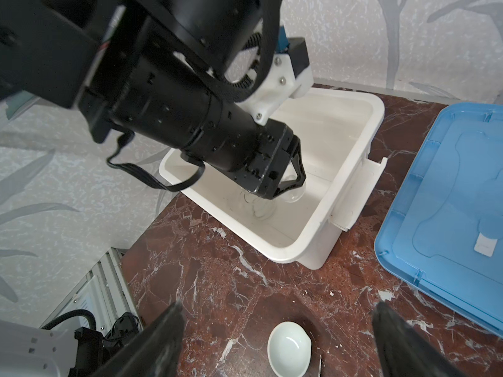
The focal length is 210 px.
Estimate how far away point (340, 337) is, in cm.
31.1
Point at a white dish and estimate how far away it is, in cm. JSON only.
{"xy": [288, 347], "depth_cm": 31.6}
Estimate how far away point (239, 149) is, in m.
0.188
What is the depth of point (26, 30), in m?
0.084
